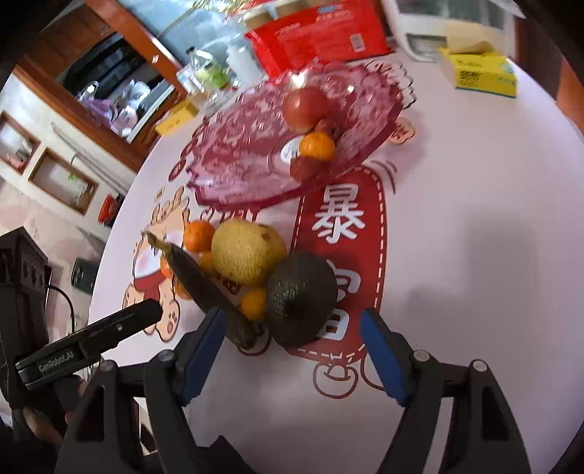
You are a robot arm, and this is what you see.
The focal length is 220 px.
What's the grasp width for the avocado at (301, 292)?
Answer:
2.1 inches
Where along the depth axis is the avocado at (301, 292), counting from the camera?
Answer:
6.1 inches
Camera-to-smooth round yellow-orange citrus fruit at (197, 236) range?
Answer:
10.2 inches
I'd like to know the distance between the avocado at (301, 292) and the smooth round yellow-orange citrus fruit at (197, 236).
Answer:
6.6 inches
